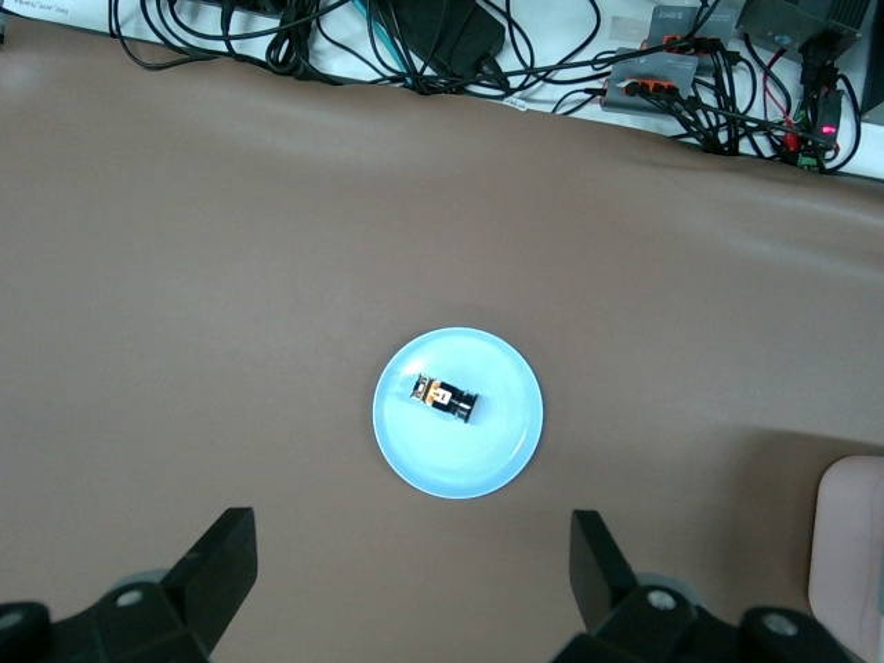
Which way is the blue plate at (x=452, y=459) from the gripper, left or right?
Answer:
right
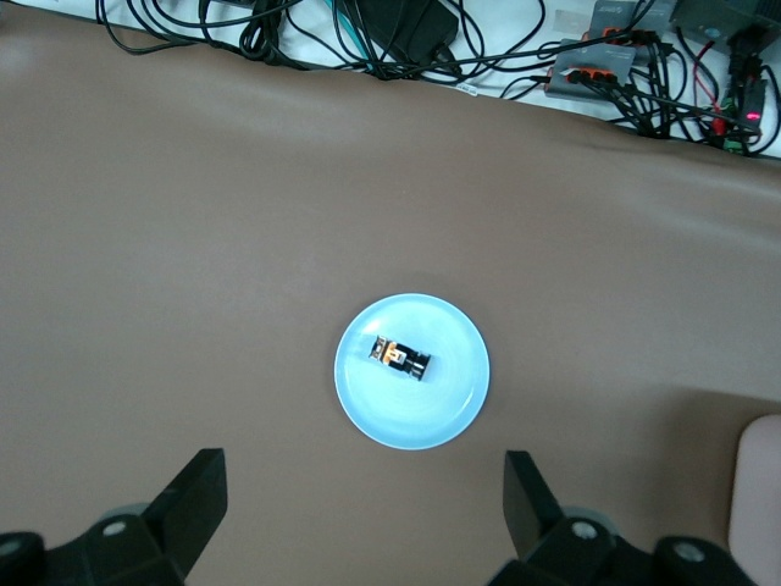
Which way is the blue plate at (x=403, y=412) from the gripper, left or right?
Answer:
right
